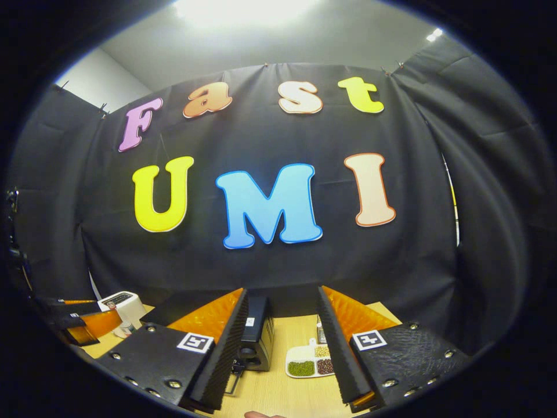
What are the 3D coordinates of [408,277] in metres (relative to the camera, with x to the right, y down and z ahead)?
(0.552, 0.323, 0.594)

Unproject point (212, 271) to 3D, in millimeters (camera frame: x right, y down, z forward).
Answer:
(-247, 264, 624)

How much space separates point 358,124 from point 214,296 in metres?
0.952

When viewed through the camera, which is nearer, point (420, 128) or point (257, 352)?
point (257, 352)

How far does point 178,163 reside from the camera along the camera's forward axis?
0.631m

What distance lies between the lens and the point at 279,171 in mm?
623

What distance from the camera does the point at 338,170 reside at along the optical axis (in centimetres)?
61.9

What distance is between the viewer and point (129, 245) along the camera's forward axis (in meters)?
0.598

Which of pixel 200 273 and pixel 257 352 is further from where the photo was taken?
pixel 200 273

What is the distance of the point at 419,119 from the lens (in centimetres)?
57.0

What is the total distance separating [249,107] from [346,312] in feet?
2.550

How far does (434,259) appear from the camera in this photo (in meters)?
0.571

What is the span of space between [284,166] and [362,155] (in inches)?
11.79

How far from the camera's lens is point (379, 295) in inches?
23.87

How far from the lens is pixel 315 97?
63.0 cm

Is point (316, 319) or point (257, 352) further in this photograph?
point (316, 319)

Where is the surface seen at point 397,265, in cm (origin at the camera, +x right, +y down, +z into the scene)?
(47.9, 25.2, 60.4)

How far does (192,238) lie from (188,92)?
77.6 centimetres

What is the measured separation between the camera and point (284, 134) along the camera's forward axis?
0.626 metres

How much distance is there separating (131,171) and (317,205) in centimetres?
81.6

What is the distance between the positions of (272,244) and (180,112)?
0.756 metres
